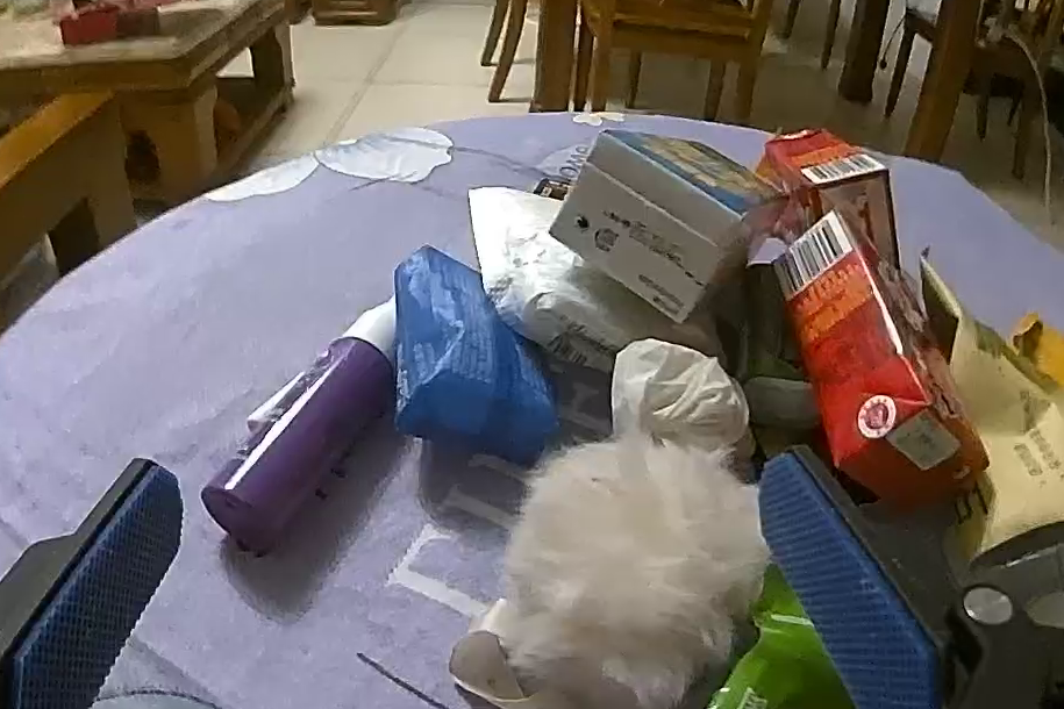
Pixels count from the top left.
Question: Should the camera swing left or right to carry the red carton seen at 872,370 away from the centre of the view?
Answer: left

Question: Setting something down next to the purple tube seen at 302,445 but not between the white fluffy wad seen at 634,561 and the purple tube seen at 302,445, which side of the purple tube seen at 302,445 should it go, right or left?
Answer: left

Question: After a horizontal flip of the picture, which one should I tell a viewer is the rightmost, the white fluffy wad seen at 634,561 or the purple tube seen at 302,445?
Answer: the purple tube

